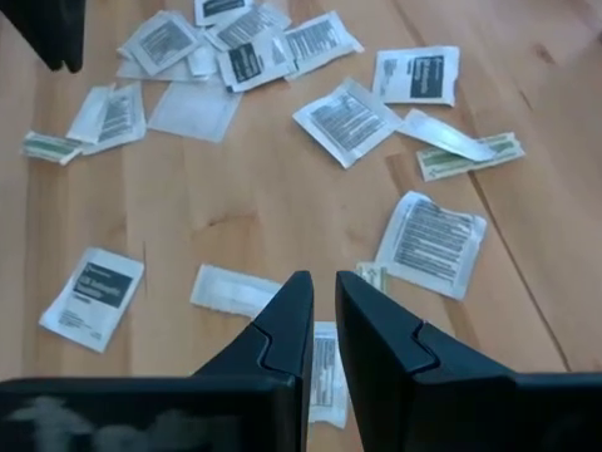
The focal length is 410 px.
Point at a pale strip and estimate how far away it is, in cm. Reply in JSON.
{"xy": [326, 364], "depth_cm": 21.6}
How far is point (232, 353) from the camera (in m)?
0.064
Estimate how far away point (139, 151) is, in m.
0.301
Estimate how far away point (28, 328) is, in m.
0.255
